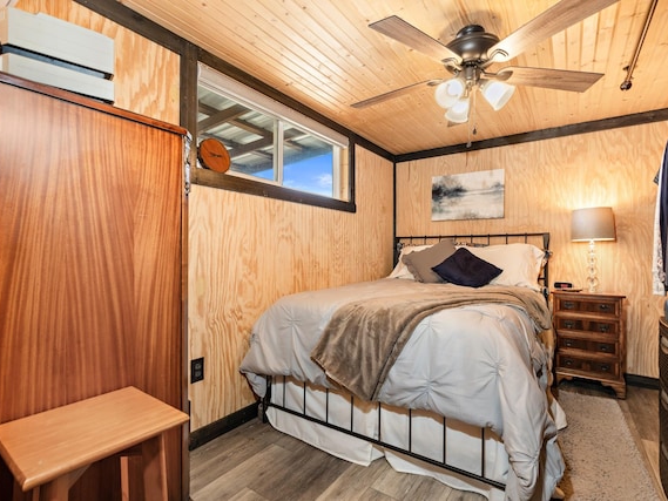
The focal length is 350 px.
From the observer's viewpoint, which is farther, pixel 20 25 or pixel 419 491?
pixel 419 491

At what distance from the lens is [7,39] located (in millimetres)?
1000

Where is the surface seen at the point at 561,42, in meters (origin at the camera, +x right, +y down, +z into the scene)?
(1.32, -1.20, 2.01)

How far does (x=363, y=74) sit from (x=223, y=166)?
1136mm

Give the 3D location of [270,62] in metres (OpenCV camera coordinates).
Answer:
(-0.41, -1.22, 2.30)

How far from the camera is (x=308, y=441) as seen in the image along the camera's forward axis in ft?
6.77

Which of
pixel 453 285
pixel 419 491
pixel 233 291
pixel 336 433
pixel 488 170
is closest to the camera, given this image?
pixel 419 491

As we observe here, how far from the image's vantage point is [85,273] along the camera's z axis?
41.1 inches

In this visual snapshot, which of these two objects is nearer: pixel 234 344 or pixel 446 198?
pixel 234 344

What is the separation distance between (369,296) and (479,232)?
210cm

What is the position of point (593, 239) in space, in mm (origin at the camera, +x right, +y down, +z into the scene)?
(2139, -87, 2868)

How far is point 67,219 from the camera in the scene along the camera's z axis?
1.01 m

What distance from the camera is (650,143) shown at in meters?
2.96

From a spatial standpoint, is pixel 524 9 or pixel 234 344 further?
pixel 234 344

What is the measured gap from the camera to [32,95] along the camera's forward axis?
3.12ft

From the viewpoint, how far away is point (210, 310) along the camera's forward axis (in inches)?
85.3

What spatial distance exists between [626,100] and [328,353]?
3084mm

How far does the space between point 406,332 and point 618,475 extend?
4.30ft

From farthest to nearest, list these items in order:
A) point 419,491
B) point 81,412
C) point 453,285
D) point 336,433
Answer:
1. point 453,285
2. point 336,433
3. point 419,491
4. point 81,412

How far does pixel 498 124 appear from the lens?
3.32 m

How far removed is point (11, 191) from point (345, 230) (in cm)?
269

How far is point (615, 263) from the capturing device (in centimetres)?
305

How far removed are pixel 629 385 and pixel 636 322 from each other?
0.54m
